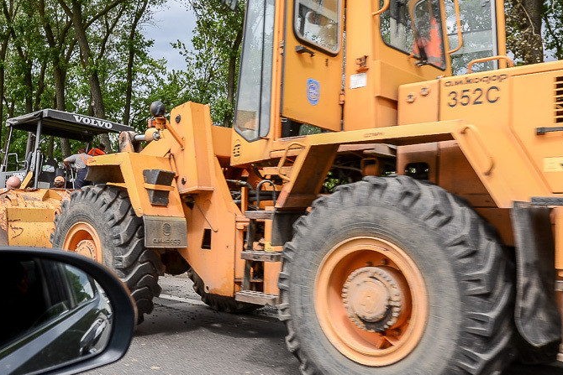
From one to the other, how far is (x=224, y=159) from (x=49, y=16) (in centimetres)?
2114

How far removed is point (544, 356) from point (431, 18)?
285 cm

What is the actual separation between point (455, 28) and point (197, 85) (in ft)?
70.9

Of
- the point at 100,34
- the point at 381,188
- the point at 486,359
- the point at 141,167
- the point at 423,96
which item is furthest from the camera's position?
the point at 100,34

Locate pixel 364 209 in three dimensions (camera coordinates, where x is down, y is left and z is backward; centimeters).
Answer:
(13, -50, -373)

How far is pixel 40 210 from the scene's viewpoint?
7.74 m

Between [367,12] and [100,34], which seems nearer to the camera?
[367,12]

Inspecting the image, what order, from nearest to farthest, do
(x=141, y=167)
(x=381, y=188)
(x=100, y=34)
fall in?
(x=381, y=188) < (x=141, y=167) < (x=100, y=34)

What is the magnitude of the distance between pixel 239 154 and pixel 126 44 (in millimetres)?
21238

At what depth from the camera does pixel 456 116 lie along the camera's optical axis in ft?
13.4

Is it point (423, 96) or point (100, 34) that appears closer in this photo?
point (423, 96)

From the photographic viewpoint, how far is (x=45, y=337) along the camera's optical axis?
1.50m

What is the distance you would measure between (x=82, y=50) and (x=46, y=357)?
20.4 m

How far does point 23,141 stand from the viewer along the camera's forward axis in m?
33.2

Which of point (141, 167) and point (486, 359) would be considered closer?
point (486, 359)

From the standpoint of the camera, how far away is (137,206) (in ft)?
18.0

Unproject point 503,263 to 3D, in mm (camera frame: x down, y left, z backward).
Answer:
(410, -1194, -3309)

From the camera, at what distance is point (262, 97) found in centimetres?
504

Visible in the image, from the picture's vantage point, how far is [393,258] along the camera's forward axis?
3.60 m

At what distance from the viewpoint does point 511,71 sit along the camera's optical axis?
374 cm

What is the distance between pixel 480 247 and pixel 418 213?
392 mm

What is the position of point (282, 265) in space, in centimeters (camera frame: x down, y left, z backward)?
(52, -1, -418)

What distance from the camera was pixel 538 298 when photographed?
3175 millimetres
